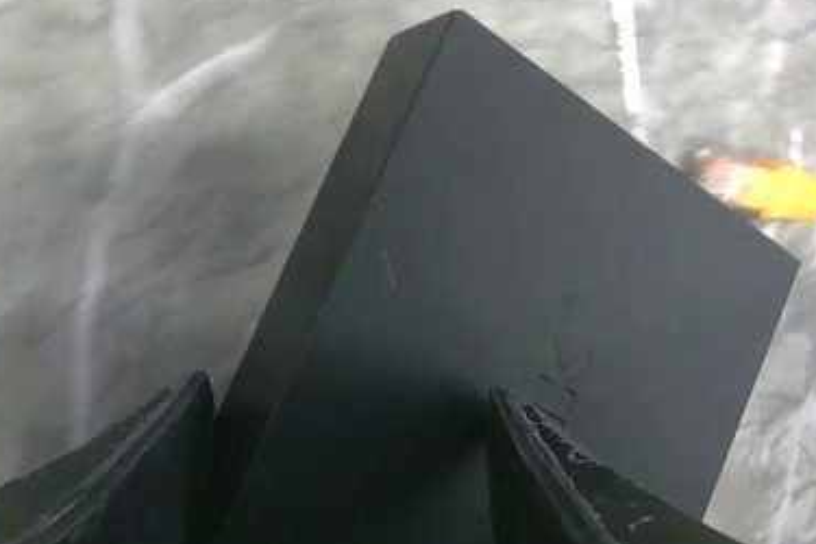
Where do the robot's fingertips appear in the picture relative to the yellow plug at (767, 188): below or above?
below
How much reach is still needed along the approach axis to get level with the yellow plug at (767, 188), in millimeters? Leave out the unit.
76
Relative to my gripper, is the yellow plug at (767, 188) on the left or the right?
right
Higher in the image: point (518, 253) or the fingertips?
point (518, 253)
